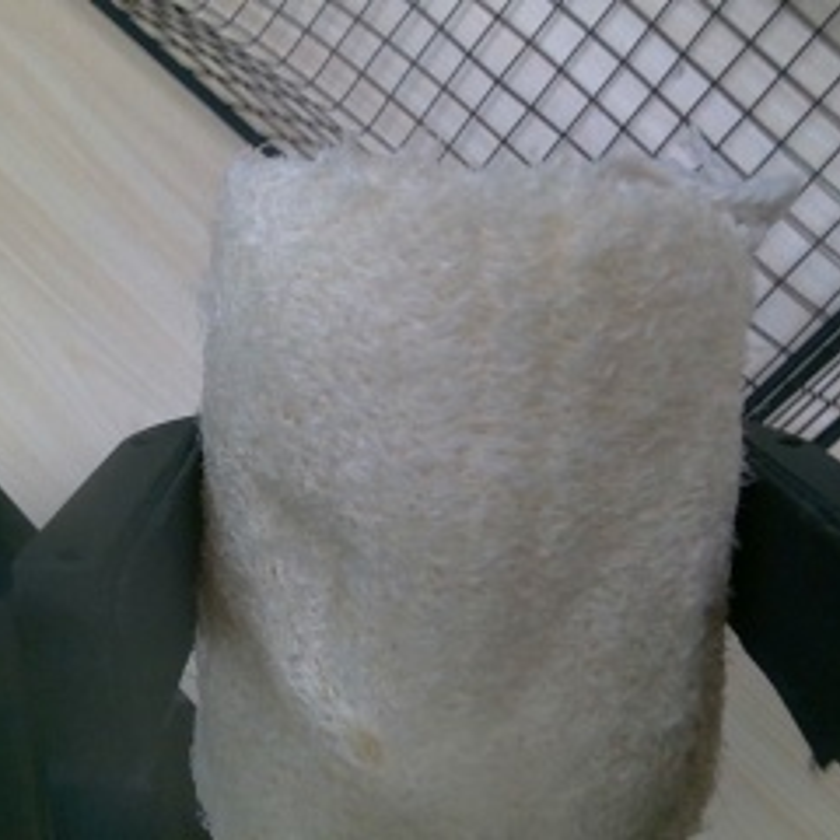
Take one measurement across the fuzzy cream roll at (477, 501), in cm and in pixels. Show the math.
True size ≈ 5.5 cm
Opposite edges: (207, 495), (731, 507)
Size in the image = √((731 - 207)² + (507 - 495)²) = 524 px
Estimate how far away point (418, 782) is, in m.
0.075
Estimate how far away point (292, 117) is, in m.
0.261
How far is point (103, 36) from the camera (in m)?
0.287
